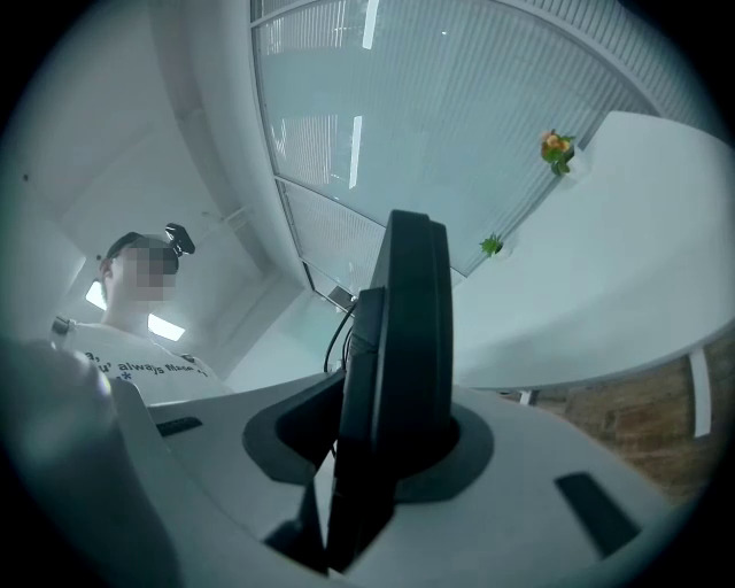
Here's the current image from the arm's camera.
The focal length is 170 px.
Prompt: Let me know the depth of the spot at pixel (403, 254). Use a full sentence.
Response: The depth of the spot at pixel (403, 254) is 0.071 metres.

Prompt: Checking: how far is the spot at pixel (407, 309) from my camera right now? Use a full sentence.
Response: The spot at pixel (407, 309) appears at a camera distance of 0.063 metres.

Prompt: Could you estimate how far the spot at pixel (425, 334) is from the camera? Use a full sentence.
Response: The camera depth at the spot at pixel (425, 334) is 0.060 metres.

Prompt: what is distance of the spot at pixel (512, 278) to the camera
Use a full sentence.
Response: The spot at pixel (512, 278) appears at a camera distance of 0.407 metres.

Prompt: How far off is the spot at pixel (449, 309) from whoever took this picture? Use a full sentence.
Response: The distance from the camera to the spot at pixel (449, 309) is 0.063 metres.

